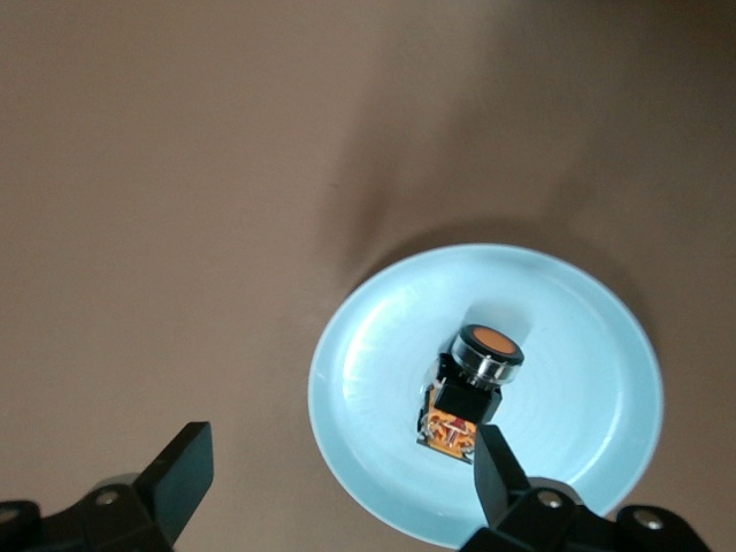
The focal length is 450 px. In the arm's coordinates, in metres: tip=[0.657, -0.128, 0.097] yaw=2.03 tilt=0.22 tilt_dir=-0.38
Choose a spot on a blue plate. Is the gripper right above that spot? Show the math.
Blue plate: at (368, 381)
Going straight down, the gripper lands at: (379, 354)
Offset right in the picture ~ -0.006 m
Offset up in the picture ~ -0.017 m
Picture right, in the arm's axes = (cos(yaw), sin(yaw)) = (cos(2.03), sin(2.03)) = (-0.443, 0.896)
Picture up, in the arm's axes = (-sin(yaw), cos(yaw)) = (-0.896, -0.443)
Move = offset right * picture right + offset up * picture up = -0.006 * (-0.443, 0.896) + (-0.017) * (-0.896, -0.443) = (0.018, 0.002) m
Target = tip + move = (0.657, -0.128) + (0.018, 0.002) = (0.675, -0.126) m
Distance to move = sqrt(0.018**2 + 0.002**2) = 0.018 m
Lined up (within 0.02 m)? 0.018 < 0.02, so yes
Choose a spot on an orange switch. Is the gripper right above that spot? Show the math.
Orange switch: at (470, 390)
Going straight down, the gripper lands at: (379, 354)
Offset right in the picture ~ 0.050 m
Offset up in the picture ~ -0.007 m
Picture right, in the arm's axes = (cos(yaw), sin(yaw)) = (cos(2.03), sin(2.03)) = (-0.443, 0.896)
Picture up, in the arm's axes = (-sin(yaw), cos(yaw)) = (-0.896, -0.443)
Move = offset right * picture right + offset up * picture up = 0.050 * (-0.443, 0.896) + (-0.007) * (-0.896, -0.443) = (-0.016, 0.048) m
Target = tip + move = (0.657, -0.128) + (-0.016, 0.048) = (0.641, -0.080) m
Distance to move = sqrt((-0.016)**2 + 0.048**2) = 0.051 m
Lined up (within 0.02 m)? 0.051 >= 0.02, so no
